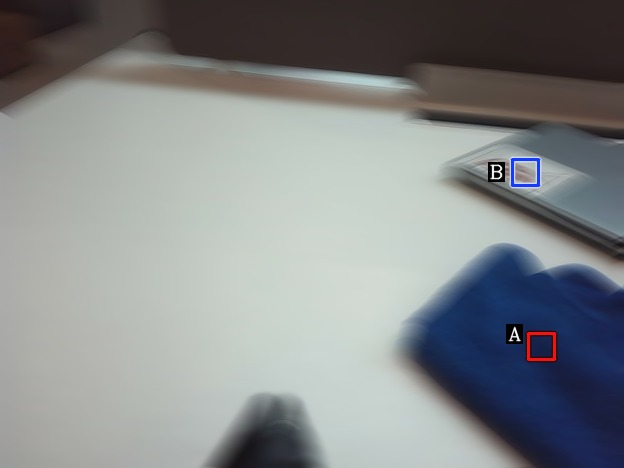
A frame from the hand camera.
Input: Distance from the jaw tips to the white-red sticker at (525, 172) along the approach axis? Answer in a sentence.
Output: Depth-wise, along the approach, the white-red sticker at (525, 172) lies in front of the fingers by 14.8 inches.
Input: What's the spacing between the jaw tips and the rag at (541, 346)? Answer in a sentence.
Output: Right now, the rag at (541, 346) is 8.9 inches from the gripper tips.
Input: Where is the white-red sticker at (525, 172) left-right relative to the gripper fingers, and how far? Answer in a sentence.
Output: The horizontal offset in the image from the tool tip to the white-red sticker at (525, 172) is 8.7 inches to the right.
